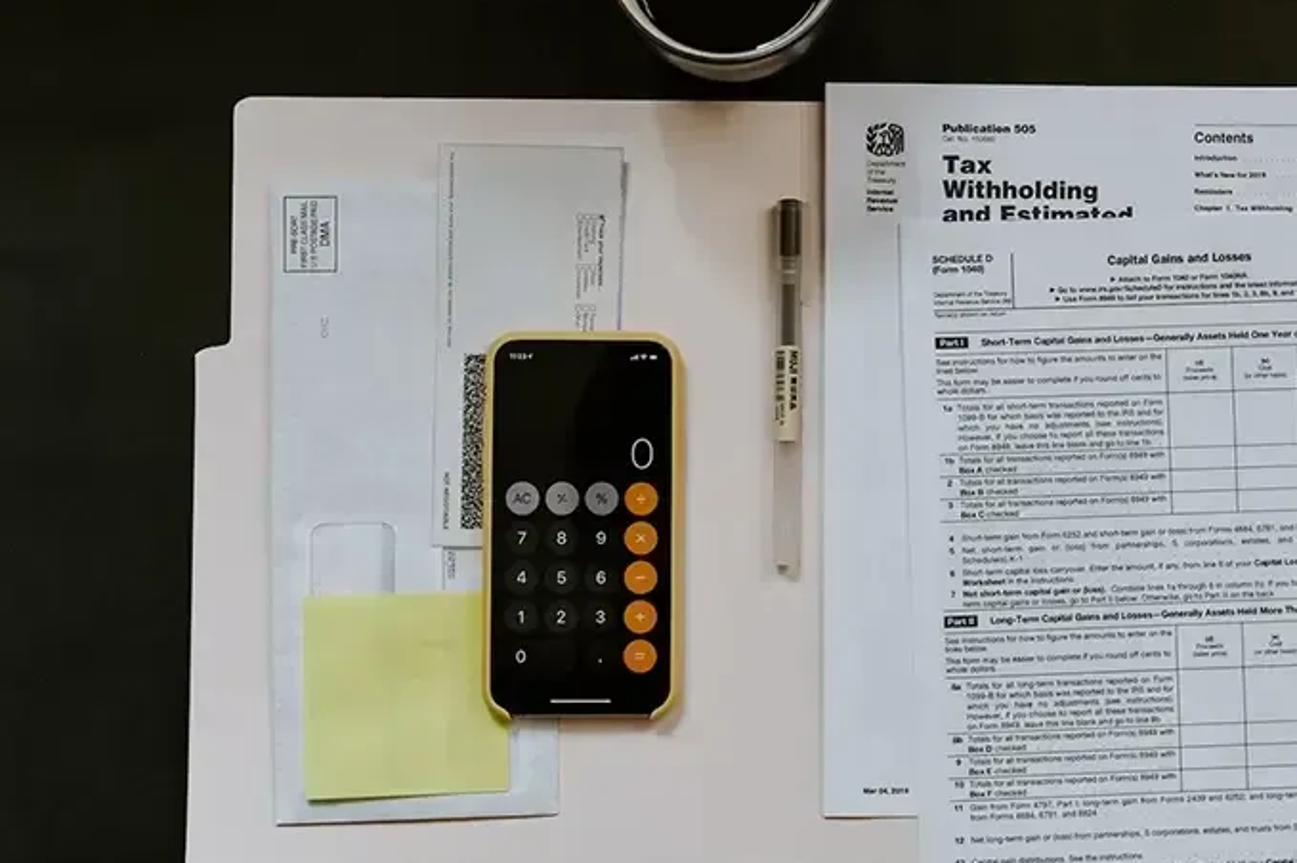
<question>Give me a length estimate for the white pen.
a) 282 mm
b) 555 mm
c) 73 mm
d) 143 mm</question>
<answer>d</answer>
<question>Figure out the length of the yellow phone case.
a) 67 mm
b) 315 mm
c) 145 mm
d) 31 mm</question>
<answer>c</answer>
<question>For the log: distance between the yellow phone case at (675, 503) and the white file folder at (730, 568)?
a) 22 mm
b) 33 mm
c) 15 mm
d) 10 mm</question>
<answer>b</answer>
